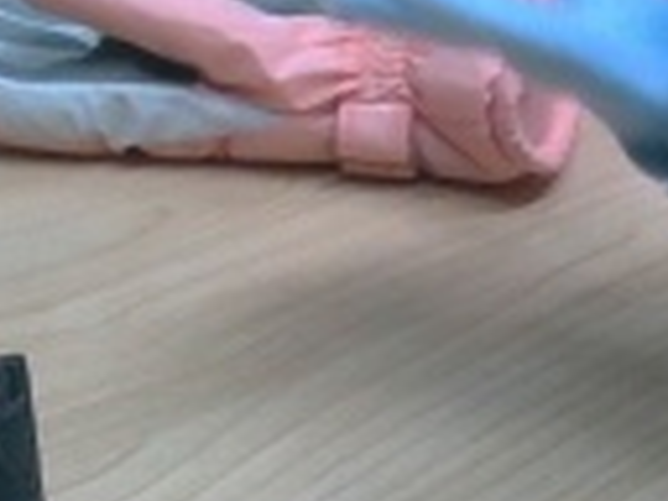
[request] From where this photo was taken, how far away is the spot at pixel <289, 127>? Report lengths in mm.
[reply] approximately 340 millimeters
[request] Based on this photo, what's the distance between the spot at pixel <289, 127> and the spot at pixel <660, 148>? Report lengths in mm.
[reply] approximately 155 millimeters
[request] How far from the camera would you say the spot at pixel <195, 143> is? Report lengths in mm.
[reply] approximately 351 millimeters
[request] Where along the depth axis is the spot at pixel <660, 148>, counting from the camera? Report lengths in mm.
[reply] approximately 204 millimeters
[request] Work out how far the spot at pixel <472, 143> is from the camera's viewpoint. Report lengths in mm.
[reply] approximately 321 millimeters
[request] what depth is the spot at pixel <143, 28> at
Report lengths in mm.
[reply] approximately 343 millimeters
